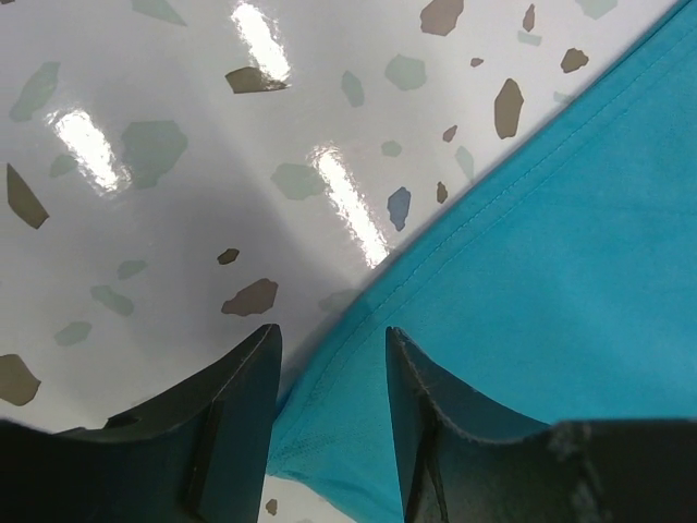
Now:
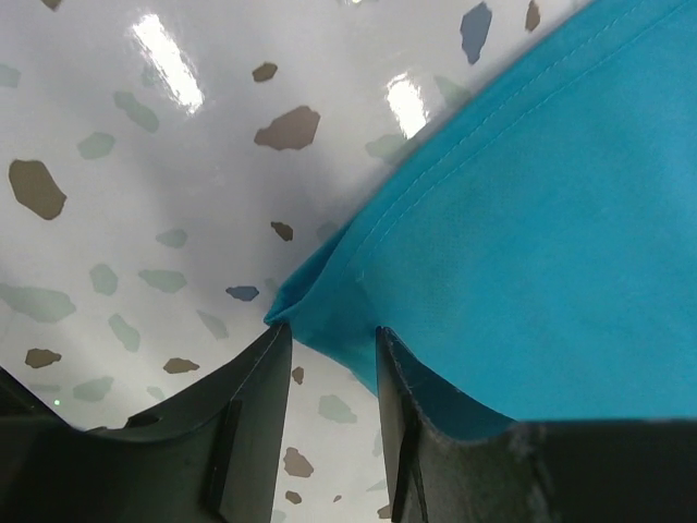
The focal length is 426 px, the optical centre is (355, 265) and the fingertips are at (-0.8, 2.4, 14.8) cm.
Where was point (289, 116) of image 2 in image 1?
[251, 287]
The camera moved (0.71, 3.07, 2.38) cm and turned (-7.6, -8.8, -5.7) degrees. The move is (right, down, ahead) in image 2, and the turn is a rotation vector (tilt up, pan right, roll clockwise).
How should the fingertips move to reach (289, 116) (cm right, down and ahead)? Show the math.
Same point in image 1: (251, 287)
Lens distortion: small
With the camera's turn undone = (251, 287) rotated by (7.6, 8.8, 5.7) degrees = (319, 224)
Disparity in y = 224 - 116 = 108 px
Pixels from centre = 224 - 265 = -41 px
Depth = (focal length × move down - pixels from centre × move ahead) / disparity = (426 × 3.07 - (-41) × 2.38) / 108 = (1307.82 - (-97.58)) / 108 = 1405.4 / 108 = 13.0 cm
Right of the camera = (x - centre x) × depth / focal length = (289 - 355) × 13.0 / 426 = -2.0 cm
Down from the camera = (y - centre y) × depth / focal length = (116 - 265) × 13.0 / 426 = -4.5 cm
From the fingertips = (right, down, depth) - fingertips = (-2.0, -4.5, 13.0) - (-0.8, 2.4, 14.8) = (-1.2, -6.9, -1.8) cm
Between the fingers? no
